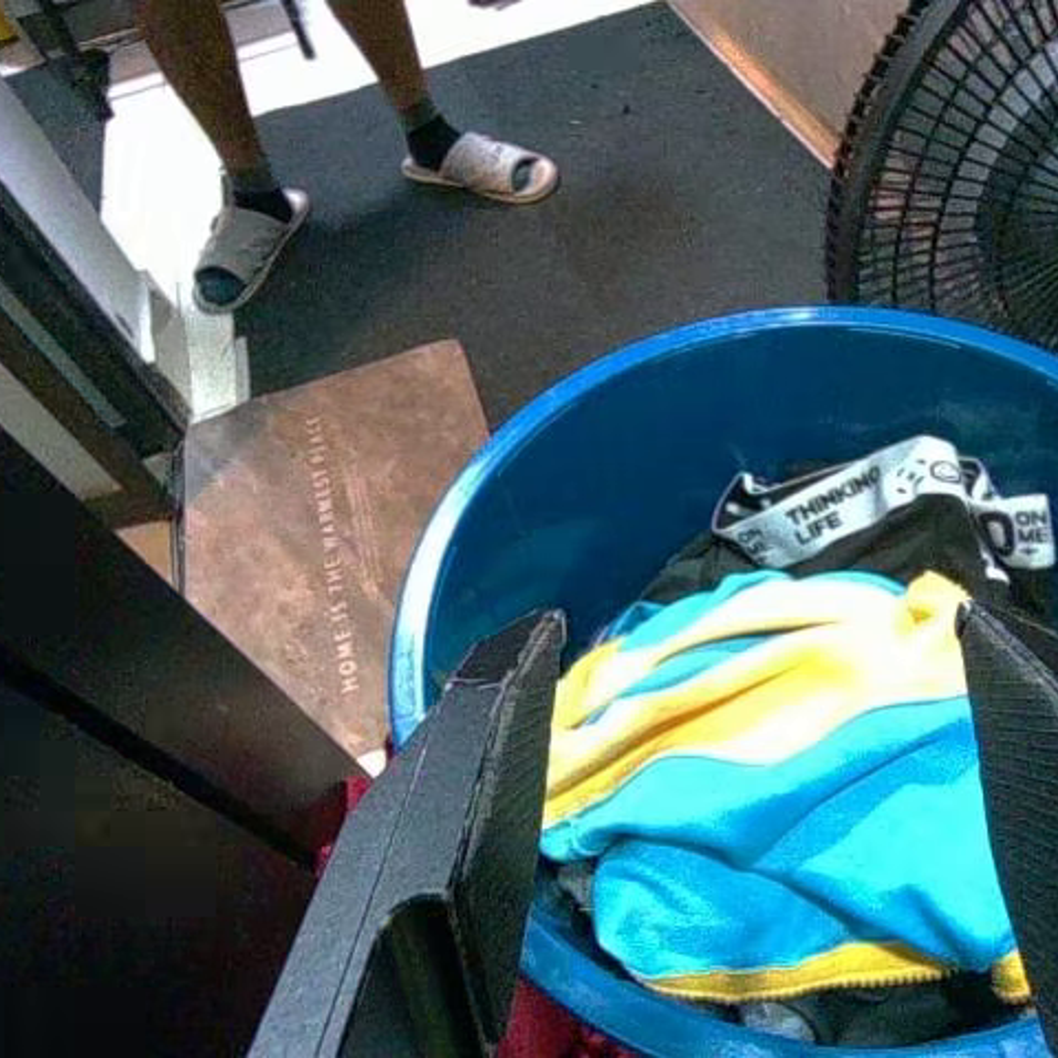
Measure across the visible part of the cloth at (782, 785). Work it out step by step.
True span ≈ 16.0 cm
Edge pixels: (780, 573), (784, 997)
Span in the image = √((784 − 780)² + (997 − 573)²) = 424 px
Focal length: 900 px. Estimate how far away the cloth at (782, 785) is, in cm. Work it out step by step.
Distance from the camera = focal length × true span ÷ span in the image = 900 × 16.0 ÷ 424 = 34.0 cm
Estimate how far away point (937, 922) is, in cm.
29.8
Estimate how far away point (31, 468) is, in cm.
34.1
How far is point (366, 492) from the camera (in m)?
1.043
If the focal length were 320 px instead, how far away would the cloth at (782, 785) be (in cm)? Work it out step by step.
Distance from the camera = focal length × true span ÷ span in the image = 320 × 16.0 ÷ 424 = 12.1 cm
